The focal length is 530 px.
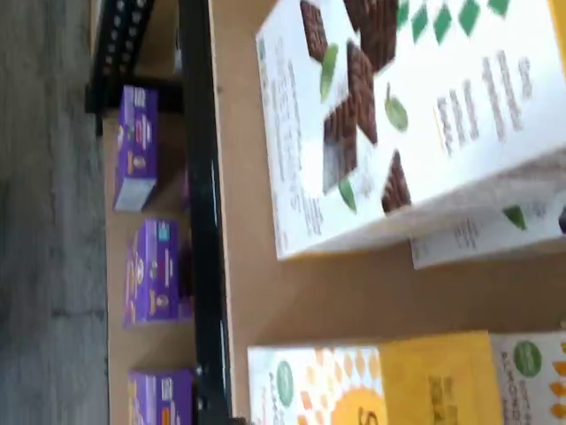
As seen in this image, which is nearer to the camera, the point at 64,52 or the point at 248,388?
the point at 248,388

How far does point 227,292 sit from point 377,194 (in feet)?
0.398

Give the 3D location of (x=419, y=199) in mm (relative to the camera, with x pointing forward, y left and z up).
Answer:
(189, -46, 8)

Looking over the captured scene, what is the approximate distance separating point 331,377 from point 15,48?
1.047 m

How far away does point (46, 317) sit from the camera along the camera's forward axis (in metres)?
0.924

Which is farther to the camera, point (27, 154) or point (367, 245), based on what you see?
point (27, 154)

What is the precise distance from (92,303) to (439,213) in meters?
0.865

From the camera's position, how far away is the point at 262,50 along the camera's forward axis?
0.325 meters

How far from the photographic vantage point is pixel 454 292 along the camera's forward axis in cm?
35.4

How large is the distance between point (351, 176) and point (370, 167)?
15 millimetres

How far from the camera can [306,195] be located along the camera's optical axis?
269mm

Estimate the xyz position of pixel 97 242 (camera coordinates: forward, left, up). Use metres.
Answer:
(0.986, 0.355, -0.037)

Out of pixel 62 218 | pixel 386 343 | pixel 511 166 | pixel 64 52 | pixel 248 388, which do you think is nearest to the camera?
pixel 511 166

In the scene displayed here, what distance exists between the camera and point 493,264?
371 mm

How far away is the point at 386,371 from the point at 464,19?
0.369 feet

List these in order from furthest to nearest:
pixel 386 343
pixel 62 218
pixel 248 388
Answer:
1. pixel 62 218
2. pixel 248 388
3. pixel 386 343

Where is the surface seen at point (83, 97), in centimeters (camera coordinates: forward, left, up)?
(103.9, 40.1, 24.0)

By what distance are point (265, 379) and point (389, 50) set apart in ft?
0.529

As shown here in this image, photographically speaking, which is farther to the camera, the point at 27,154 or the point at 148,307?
the point at 27,154

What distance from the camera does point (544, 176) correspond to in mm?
171

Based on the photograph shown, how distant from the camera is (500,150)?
15.6 centimetres

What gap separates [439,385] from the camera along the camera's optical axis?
6.83 inches

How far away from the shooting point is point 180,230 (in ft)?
3.202
